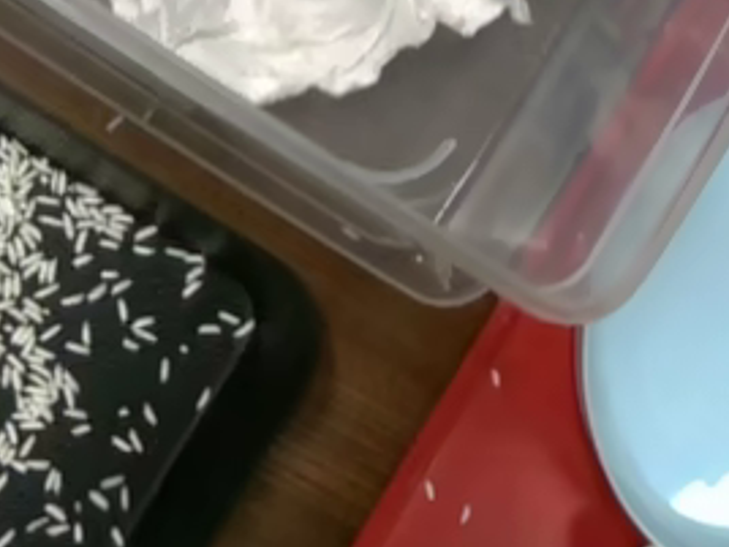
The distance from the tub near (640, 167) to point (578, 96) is 9.0 cm.
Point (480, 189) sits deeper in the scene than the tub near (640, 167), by 8.1 cm.
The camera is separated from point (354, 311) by 28.2 cm.
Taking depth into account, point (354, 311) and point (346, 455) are 4.7 cm apart.
